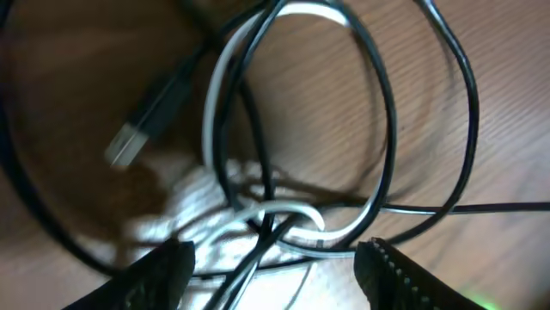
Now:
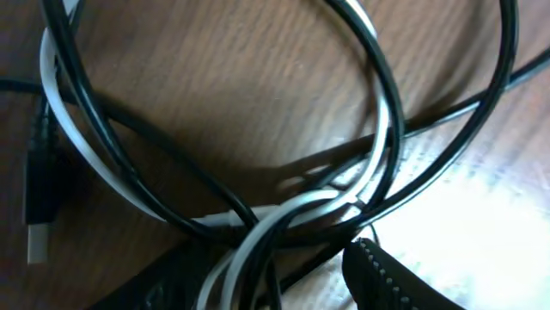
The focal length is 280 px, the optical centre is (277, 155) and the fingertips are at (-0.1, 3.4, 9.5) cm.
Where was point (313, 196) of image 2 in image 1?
[311, 213]
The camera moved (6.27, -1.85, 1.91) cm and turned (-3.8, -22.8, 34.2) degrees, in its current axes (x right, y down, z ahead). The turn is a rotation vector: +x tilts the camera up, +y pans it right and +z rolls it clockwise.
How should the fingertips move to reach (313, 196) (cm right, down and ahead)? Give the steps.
In image 1: (311, 213)
Lens distortion: small
Without the rotation = (311, 213) rotated by (3.8, 22.8, -34.2) degrees = (456, 133)
Parallax in x = 456 - 313 = 143 px
Pixels from centre = 456 - 277 = 179 px
Depth = (focal length * move right - pixels from centre * move ahead) / parallax = (280 * 6.27 - 179 * 1.91) / 143 = (1755.6 - 341.89) / 143 = 1413.71 / 143 = 9.9 cm
Right of the camera = (x - centre x) * depth / focal length = (313 - 277) * 9.9 / 280 = 1.3 cm
Down from the camera = (y - centre y) * depth / focal length = (196 - 155) * 9.9 / 280 = 1.4 cm
Offset = (right, down, depth) - fingertips = (1.3, 1.4, 9.9) - (-0.1, 3.4, 9.5) = (1.4, -2.0, 0.4) cm
Would the fingertips close on that exact spot? maybe
